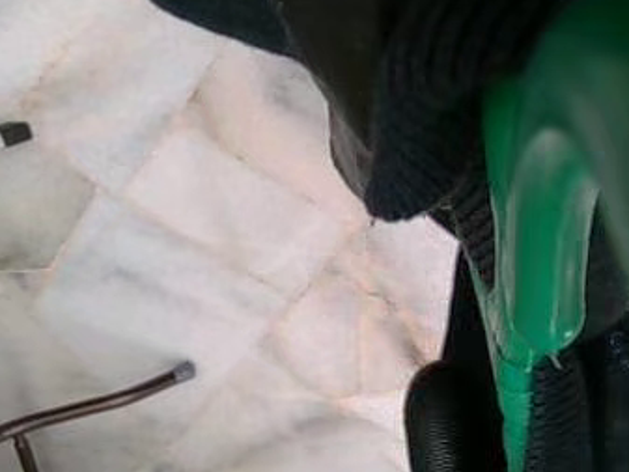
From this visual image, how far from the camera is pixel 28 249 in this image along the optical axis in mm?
1056

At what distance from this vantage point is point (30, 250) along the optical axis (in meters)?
1.06

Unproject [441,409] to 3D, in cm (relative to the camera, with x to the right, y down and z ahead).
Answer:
(2.8, 3.8, 16.0)

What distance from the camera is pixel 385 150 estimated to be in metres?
0.08

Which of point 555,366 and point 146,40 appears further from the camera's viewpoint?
point 146,40

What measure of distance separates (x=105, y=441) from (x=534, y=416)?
1201 millimetres

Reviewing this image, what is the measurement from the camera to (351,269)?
952mm

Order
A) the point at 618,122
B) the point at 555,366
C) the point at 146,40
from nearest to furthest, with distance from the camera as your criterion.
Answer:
the point at 618,122 < the point at 555,366 < the point at 146,40

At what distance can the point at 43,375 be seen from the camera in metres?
1.17

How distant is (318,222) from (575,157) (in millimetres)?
867

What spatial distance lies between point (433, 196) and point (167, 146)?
87.5 centimetres

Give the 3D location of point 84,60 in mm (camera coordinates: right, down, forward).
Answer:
(-258, -200, 903)

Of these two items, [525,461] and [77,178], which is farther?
[77,178]

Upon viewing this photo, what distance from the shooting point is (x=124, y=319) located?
1080 mm

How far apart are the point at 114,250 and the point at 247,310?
0.618 ft

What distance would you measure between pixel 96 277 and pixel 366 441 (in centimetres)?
44.6

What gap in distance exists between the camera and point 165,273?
1.02 m

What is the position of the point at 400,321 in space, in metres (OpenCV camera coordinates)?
(0.115, 0.114, 0.975)

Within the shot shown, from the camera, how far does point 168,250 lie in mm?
1004

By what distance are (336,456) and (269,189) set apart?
44.7 cm

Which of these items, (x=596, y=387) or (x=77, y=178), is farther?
(x=77, y=178)

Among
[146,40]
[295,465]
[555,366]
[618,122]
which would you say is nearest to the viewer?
[618,122]

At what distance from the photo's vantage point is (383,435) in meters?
1.08
